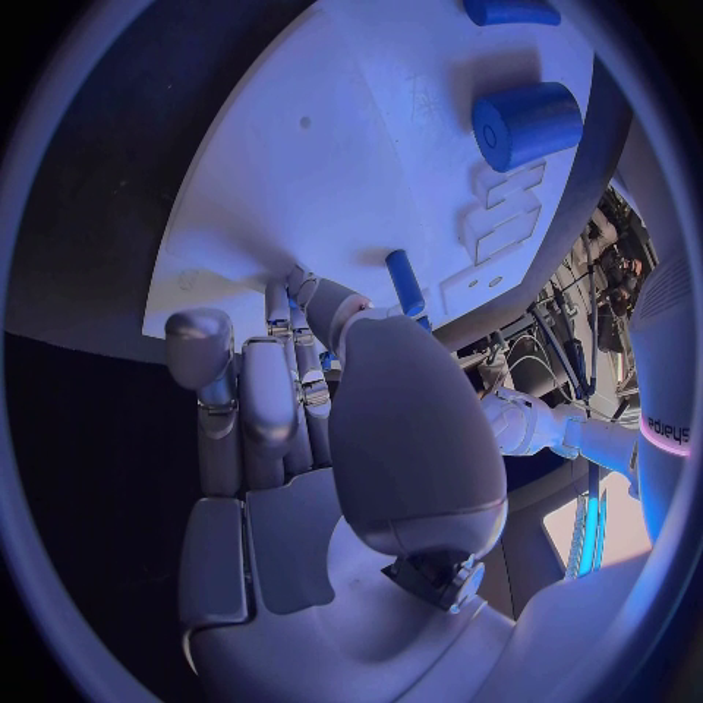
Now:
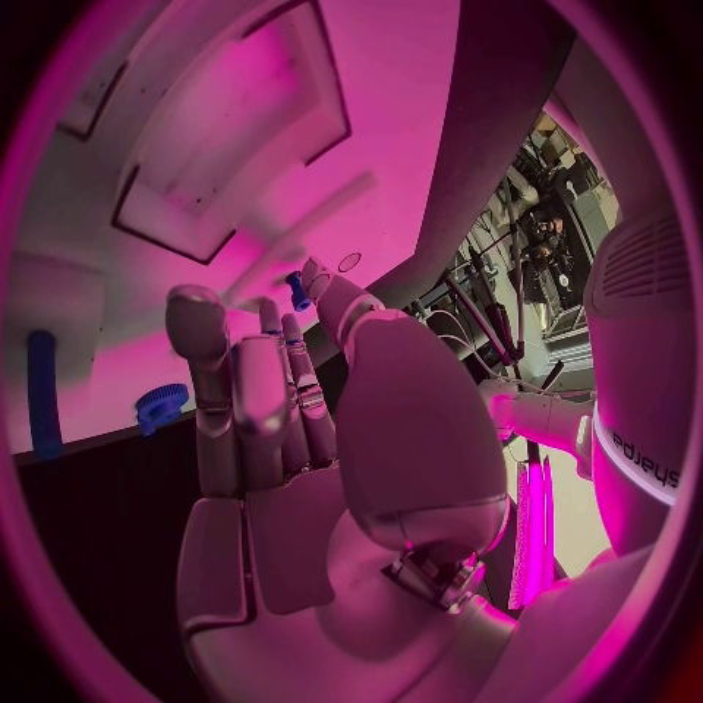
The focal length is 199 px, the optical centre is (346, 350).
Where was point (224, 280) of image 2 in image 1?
[451, 276]
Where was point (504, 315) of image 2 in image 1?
[580, 351]
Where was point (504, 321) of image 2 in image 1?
[580, 356]
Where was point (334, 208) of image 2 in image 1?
[503, 255]
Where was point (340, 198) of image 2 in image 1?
[507, 251]
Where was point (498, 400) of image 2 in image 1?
[570, 422]
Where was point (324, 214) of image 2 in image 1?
[499, 257]
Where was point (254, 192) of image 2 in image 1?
[497, 246]
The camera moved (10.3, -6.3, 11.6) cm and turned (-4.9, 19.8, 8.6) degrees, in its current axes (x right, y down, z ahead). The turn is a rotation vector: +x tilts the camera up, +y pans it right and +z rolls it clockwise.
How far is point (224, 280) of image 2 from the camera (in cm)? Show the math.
In image 1: (451, 276)
Lens distortion: too large to triangulate
Depth by eye ≈ 10.0 cm
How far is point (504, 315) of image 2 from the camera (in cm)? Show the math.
In image 1: (580, 351)
Lens distortion: too large to triangulate
Depth by eye ≈ 53.2 cm
